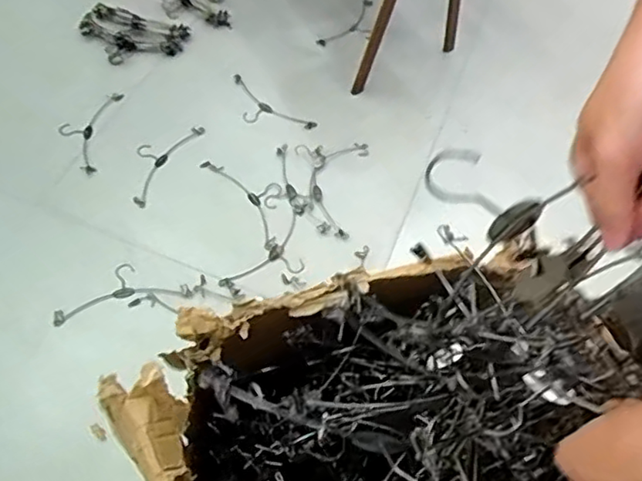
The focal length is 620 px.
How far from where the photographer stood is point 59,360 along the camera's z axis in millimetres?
1141

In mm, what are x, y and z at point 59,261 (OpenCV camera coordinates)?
(-542, 44, 1278)

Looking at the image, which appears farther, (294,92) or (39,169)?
(294,92)

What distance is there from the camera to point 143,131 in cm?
147.3

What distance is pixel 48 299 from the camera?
1.226 meters

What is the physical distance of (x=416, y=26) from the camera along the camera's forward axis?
1559 millimetres

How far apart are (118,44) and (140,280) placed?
70.6cm

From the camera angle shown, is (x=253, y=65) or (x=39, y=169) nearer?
(x=39, y=169)

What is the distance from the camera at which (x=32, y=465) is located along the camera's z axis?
105.0 centimetres

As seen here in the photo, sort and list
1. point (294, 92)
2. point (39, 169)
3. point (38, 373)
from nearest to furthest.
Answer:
1. point (38, 373)
2. point (39, 169)
3. point (294, 92)

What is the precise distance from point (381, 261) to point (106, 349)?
573mm

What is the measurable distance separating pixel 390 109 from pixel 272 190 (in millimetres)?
409

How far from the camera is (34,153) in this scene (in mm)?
1408

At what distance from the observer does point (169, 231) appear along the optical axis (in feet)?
4.559

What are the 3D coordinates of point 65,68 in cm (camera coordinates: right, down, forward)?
(-65.5, -43.9, 157.5)

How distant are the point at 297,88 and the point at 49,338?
0.852 m

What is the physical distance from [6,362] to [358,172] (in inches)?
33.23

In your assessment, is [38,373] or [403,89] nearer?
[38,373]

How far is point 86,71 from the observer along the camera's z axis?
5.090 feet

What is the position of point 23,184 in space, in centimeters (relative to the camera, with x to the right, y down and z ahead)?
(-66.3, -12.5, 137.2)

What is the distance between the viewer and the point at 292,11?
1754 millimetres

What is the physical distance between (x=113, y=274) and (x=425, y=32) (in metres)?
0.982

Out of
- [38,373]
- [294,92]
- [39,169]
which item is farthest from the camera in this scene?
[294,92]
